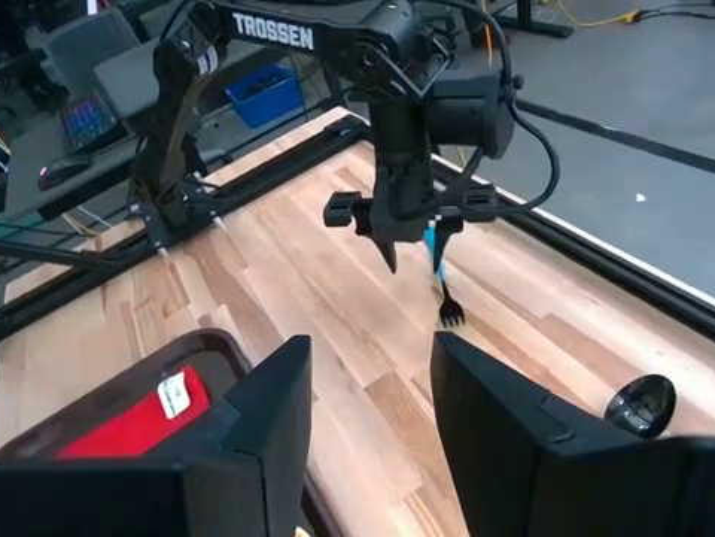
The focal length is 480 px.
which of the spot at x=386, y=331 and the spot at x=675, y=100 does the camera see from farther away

spot at x=675, y=100

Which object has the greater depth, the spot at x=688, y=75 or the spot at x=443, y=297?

spot at x=688, y=75

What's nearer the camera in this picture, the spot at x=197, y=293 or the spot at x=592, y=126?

spot at x=197, y=293

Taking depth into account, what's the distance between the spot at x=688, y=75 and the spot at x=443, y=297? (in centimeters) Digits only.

240

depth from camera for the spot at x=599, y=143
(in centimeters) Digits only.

211

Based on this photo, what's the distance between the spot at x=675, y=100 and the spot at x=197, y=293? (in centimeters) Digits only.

231

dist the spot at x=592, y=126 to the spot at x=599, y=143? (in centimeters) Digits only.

13

